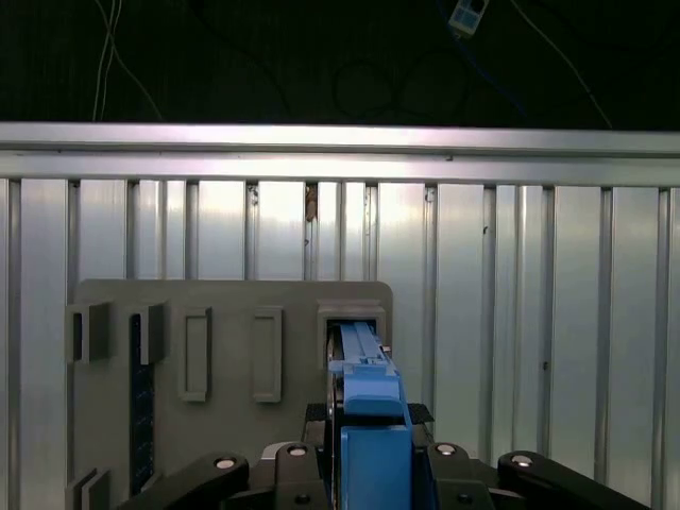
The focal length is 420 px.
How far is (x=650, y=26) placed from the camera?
111.7 centimetres

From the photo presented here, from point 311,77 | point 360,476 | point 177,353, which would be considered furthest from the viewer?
point 311,77

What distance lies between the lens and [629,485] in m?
0.287

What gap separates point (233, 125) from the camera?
282 mm

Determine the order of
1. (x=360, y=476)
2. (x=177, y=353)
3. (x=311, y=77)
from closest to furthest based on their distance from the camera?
(x=360, y=476) → (x=177, y=353) → (x=311, y=77)

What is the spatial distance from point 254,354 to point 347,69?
3.321 feet

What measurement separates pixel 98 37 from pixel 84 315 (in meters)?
1.171

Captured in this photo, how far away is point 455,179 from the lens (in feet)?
0.930

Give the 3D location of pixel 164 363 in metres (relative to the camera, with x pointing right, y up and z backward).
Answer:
(-0.113, -0.068, -0.274)

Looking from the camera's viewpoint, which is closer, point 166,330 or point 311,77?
point 166,330

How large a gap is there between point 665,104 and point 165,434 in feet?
4.605

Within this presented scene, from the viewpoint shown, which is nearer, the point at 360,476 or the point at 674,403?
the point at 360,476

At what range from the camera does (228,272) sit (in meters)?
0.282

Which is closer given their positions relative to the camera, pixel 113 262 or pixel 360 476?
pixel 360 476

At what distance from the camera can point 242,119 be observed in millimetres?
1110

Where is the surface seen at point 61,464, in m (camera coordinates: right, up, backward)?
(-0.188, -0.139, -0.283)

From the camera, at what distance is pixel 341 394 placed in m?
0.142

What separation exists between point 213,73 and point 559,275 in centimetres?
107.8

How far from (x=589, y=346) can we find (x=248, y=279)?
235 mm

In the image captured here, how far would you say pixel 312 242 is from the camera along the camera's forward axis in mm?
287

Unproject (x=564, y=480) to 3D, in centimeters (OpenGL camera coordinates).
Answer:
(5.5, -5.4, -10.2)

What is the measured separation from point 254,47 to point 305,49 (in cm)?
13.5

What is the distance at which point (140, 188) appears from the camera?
0.926ft
